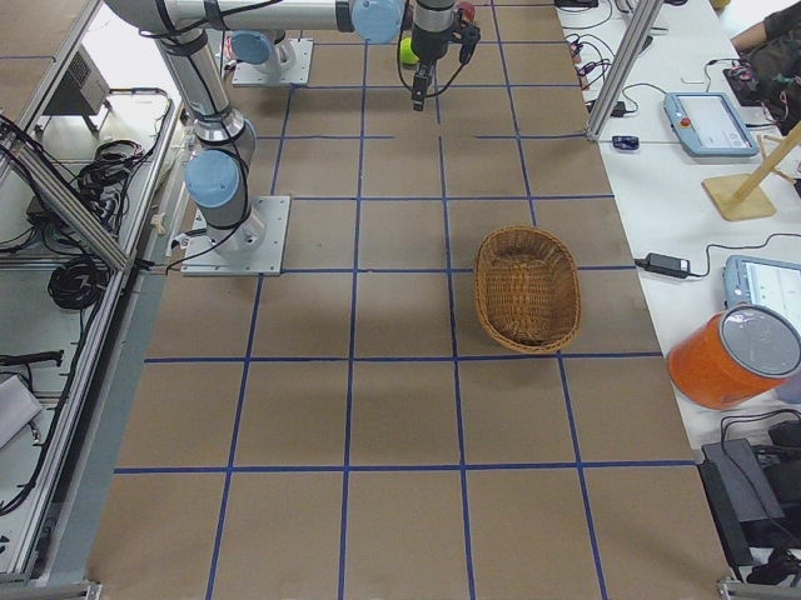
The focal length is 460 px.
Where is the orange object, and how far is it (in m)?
(737, 355), 0.919 m
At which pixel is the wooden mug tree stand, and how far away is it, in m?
(739, 198), 1.370 m
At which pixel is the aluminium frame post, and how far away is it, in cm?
(638, 30), 110.8 cm
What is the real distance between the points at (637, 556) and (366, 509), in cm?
51.9
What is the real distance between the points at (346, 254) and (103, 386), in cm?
134.3
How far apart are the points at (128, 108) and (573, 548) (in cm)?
277.9
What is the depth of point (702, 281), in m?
1.253
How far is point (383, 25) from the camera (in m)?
0.692
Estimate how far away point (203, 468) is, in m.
0.949
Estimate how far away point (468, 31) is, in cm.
87.6
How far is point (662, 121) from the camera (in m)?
1.560
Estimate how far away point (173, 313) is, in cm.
112.0
